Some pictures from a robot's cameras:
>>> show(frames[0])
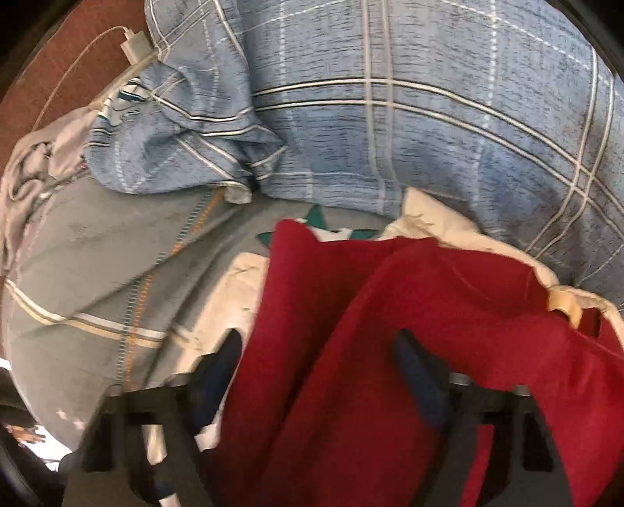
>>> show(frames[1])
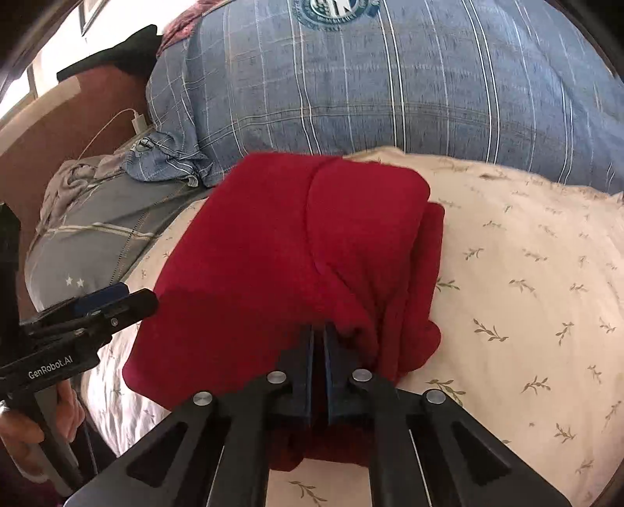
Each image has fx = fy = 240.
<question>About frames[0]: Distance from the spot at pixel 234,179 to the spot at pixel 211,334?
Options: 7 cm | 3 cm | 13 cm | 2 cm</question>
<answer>13 cm</answer>
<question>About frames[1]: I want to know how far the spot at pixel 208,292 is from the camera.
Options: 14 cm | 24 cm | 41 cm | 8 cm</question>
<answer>14 cm</answer>
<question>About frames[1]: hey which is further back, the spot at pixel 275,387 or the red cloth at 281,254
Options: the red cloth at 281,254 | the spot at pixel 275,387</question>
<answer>the red cloth at 281,254</answer>
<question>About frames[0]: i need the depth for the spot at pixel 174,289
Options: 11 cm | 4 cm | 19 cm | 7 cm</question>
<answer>19 cm</answer>
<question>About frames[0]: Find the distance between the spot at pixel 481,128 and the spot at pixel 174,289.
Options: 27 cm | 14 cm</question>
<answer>27 cm</answer>
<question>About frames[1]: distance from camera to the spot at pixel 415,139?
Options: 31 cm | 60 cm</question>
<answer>31 cm</answer>
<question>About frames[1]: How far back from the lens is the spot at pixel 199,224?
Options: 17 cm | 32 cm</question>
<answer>17 cm</answer>
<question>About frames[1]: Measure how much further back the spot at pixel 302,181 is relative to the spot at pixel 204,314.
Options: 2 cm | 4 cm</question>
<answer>4 cm</answer>
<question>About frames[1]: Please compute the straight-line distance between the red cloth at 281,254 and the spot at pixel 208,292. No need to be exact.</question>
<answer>5 cm.</answer>
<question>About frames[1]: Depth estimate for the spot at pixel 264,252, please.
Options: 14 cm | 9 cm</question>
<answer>14 cm</answer>
